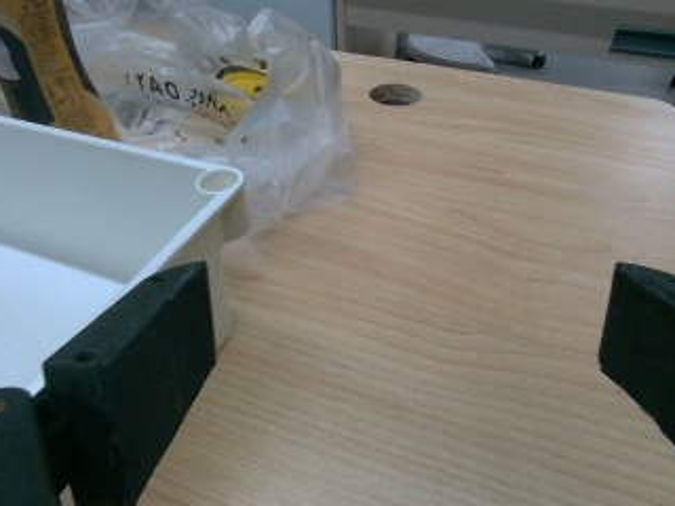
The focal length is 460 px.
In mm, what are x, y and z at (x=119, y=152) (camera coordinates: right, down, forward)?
(-96, -44, 208)

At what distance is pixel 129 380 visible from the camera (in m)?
0.069

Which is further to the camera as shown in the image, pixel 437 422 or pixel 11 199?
pixel 11 199

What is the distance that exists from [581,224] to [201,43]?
0.325 metres

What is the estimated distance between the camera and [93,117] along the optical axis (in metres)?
0.335

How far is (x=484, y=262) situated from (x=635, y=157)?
184mm

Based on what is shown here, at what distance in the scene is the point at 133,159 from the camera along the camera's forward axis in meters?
0.206

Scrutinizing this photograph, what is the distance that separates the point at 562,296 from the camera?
0.792 feet

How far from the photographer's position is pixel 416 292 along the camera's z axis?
248 mm

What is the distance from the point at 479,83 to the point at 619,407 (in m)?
0.343

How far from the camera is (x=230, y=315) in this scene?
0.738 ft

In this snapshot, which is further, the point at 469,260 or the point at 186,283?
the point at 469,260

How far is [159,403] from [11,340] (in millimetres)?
202

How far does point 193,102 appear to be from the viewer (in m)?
0.385

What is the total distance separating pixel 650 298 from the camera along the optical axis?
0.077 m

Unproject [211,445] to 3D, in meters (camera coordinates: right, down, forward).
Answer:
(-0.051, 0.079, 0.191)

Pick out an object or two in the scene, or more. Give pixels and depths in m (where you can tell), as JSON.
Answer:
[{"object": "white tray", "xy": [49, 201], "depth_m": 0.246}, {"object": "clear plastic bag", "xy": [239, 95]}, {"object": "round dark grommet", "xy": [395, 95], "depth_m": 0.424}, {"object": "wooden table", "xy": [511, 235], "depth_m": 0.278}]

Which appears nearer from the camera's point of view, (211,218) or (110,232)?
(211,218)
